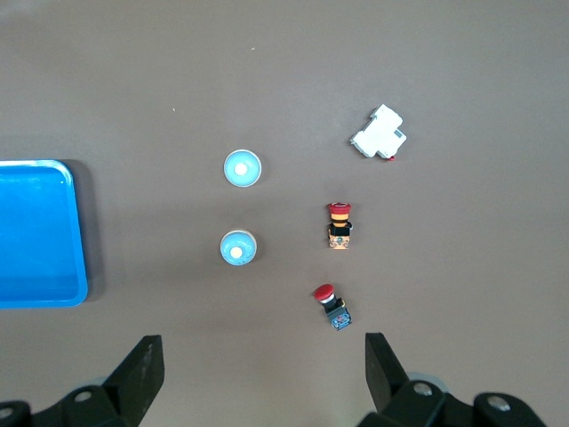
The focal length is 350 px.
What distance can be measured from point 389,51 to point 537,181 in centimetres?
34.0

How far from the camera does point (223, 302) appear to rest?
641mm

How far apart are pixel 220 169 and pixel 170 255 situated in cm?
18.4

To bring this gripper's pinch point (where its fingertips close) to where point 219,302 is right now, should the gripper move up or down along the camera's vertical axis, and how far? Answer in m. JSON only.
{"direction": "down", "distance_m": 0.104}

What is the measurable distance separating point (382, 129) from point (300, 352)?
1.421 ft

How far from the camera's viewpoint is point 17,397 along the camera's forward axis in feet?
2.24

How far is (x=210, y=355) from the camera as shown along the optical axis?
0.66 m

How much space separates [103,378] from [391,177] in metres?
0.67

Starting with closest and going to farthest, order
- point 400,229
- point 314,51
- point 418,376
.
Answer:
point 314,51, point 400,229, point 418,376

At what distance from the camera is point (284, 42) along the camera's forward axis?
562mm

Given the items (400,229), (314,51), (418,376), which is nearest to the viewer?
(314,51)

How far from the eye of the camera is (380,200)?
23.76 inches

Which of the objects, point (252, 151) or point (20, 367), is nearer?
point (252, 151)

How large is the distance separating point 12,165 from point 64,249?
165 millimetres

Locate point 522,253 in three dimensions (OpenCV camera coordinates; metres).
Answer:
(0.425, 0.070, 0.614)

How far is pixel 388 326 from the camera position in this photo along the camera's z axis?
0.64m

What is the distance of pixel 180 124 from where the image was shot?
1.928 ft

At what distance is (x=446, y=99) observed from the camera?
1.877ft

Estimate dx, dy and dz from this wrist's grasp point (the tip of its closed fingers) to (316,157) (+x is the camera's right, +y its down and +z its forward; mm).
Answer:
(61, -158, 429)

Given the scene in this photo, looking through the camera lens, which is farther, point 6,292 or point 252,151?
point 6,292

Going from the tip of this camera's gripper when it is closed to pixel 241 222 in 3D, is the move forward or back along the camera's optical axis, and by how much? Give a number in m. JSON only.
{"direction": "forward", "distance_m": 0.451}

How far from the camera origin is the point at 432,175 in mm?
594

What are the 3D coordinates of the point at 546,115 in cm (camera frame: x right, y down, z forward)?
(43.7, -16.8, 57.3)

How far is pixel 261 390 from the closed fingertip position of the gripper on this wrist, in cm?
58.2

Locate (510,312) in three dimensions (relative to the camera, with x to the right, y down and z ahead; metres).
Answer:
(0.416, 0.182, 0.633)

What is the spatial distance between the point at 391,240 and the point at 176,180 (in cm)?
39.6

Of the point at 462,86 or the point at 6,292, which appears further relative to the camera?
the point at 6,292
